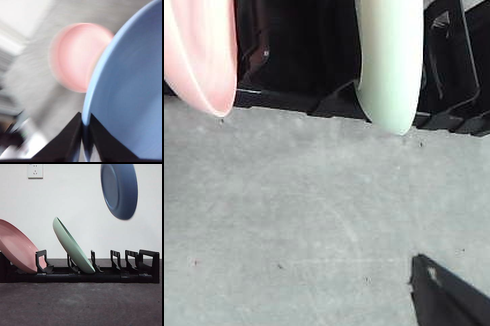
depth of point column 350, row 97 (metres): 0.44
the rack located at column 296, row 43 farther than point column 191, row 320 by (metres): 0.10
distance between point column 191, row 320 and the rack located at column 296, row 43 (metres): 0.24
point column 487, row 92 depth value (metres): 0.51
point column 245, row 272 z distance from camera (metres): 0.38
